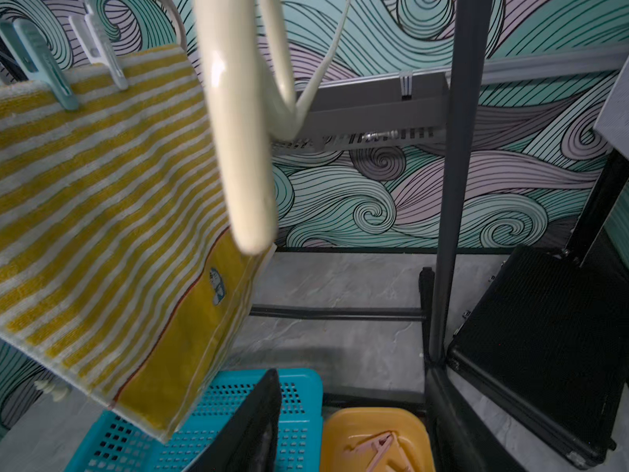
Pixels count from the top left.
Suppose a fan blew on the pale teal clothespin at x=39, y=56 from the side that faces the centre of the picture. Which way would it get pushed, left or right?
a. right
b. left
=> b. left
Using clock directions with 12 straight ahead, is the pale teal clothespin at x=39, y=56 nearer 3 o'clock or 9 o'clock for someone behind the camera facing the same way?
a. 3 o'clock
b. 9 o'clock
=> b. 9 o'clock
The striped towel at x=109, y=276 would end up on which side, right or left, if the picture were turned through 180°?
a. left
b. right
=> b. right
